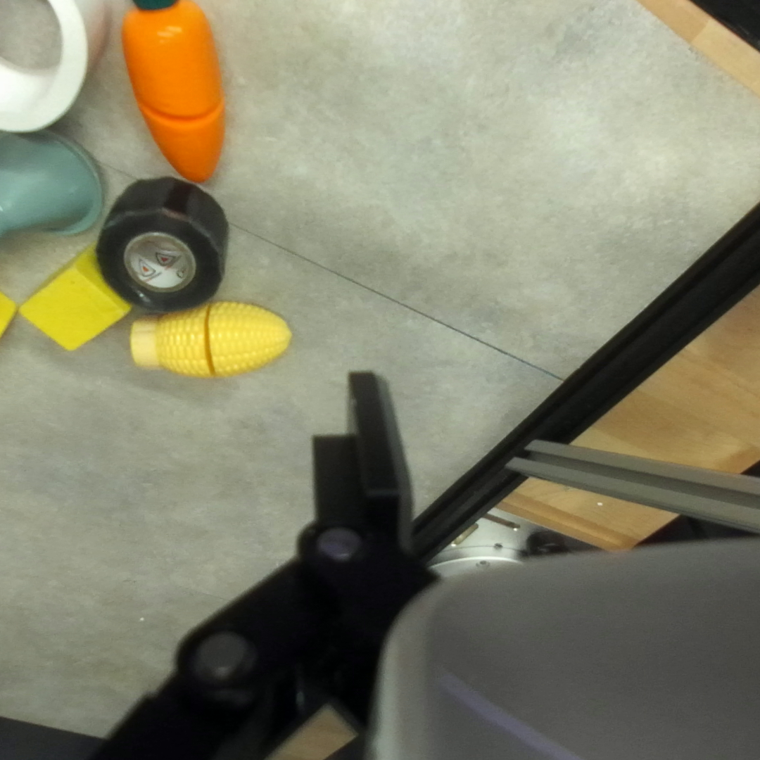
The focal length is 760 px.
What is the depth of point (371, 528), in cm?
10.9
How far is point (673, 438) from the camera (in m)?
0.44
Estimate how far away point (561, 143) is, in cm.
32.3
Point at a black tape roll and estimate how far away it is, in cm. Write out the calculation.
Position in the image: (165, 228)
Endpoints: (104, 224), (224, 264)
Span in the image = √((224 - 104)² + (264 - 224)²) = 126 px
Actual span ≈ 5.3 cm
Depth = focal length · actual span / span in the image = 760 · 5.3 / 126 = 32.0 cm
